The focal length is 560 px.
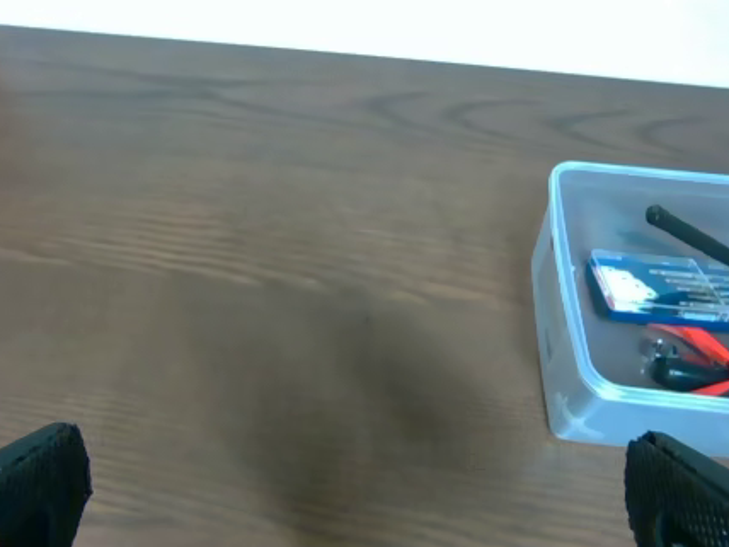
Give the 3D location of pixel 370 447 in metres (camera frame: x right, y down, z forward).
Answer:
(0.004, 0.115, 0.369)

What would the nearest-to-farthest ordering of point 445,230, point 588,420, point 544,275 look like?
point 588,420
point 544,275
point 445,230

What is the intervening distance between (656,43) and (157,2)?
560mm

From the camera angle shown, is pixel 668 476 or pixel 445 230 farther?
pixel 445 230

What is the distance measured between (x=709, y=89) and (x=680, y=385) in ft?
1.363

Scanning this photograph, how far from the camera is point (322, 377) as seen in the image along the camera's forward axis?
0.399 m

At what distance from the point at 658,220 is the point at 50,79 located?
24.75 inches

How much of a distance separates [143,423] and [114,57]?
0.464 meters

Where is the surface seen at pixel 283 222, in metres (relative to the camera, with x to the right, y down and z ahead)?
(-0.072, -0.045, 0.488)

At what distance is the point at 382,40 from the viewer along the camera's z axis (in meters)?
0.628

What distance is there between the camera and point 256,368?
40.1cm

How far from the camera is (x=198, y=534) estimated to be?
33.3 centimetres

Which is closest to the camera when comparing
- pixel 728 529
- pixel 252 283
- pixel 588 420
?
pixel 728 529

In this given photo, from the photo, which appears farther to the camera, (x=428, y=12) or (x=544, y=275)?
(x=428, y=12)

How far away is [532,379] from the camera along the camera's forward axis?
404 mm

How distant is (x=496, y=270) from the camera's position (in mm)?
463

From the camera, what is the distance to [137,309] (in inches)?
16.87

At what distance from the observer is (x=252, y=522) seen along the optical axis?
33.9 centimetres

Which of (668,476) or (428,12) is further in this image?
(428,12)

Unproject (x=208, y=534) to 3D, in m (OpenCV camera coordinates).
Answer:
(-0.094, 0.157, 0.333)

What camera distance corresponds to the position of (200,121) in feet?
1.867

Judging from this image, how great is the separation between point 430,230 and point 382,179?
0.248 feet

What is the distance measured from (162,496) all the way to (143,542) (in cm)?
2.7
